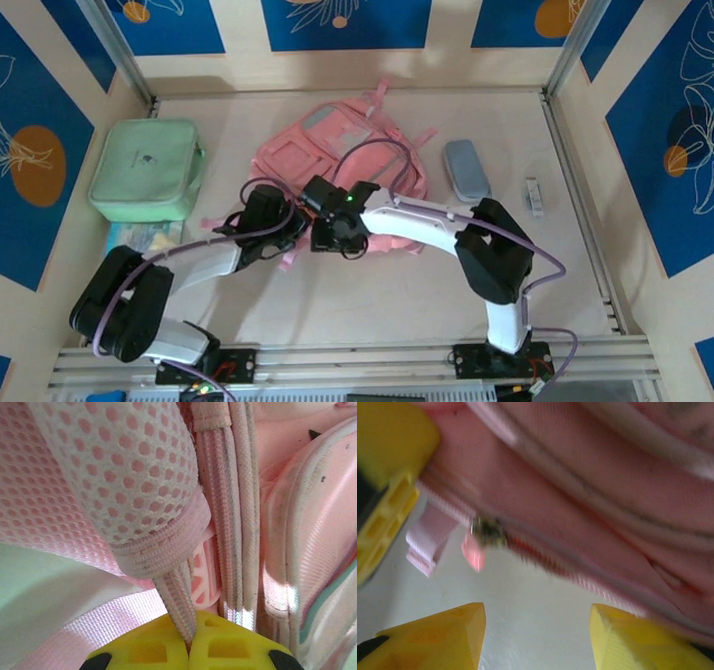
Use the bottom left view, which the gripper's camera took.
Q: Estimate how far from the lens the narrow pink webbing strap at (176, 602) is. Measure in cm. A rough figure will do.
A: Somewhere near 7 cm.
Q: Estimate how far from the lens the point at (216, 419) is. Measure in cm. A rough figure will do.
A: Somewhere near 7 cm.
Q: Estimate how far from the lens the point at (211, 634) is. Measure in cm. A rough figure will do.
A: Somewhere near 7 cm.
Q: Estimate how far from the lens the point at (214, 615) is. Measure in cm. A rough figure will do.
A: Somewhere near 9 cm.
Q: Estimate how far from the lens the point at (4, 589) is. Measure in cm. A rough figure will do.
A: Somewhere near 10 cm.
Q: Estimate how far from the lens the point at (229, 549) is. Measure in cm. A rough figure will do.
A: Somewhere near 9 cm.
